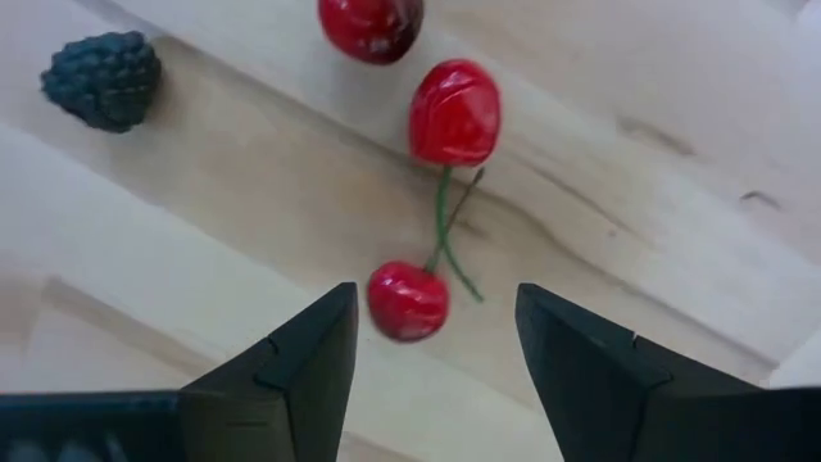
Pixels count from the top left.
If the gripper drifted off the green stem at pixel (441, 221) and ended up over the dark bumpy blackberry at pixel (104, 78), which way did it drift, left or right? -> left
Counting sideways only, which of the green stem at pixel (441, 221) or the dark bumpy blackberry at pixel (104, 78) sits farther from the right side of the frame? -> the dark bumpy blackberry
